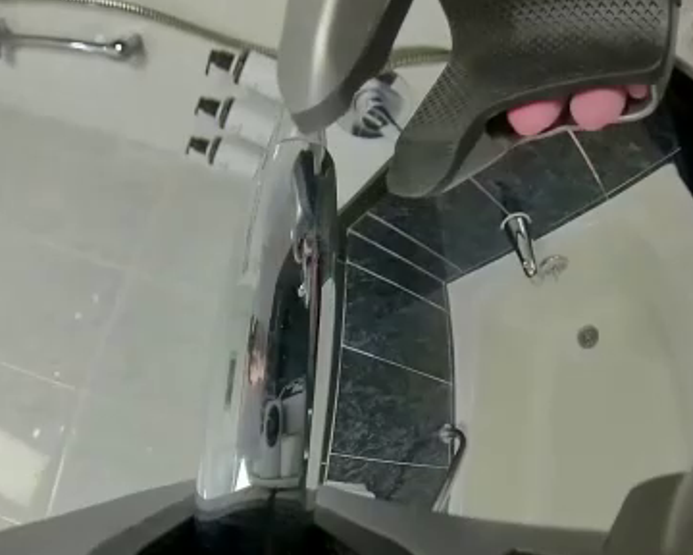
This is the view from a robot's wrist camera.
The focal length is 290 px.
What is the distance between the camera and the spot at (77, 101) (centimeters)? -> 43.1cm, roughly.
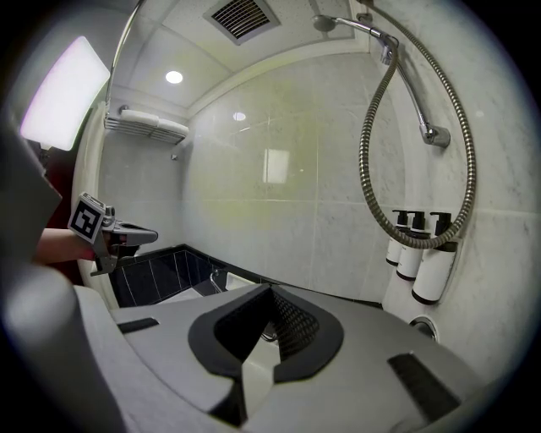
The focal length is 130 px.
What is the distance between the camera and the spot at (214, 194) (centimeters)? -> 77.9cm, roughly.
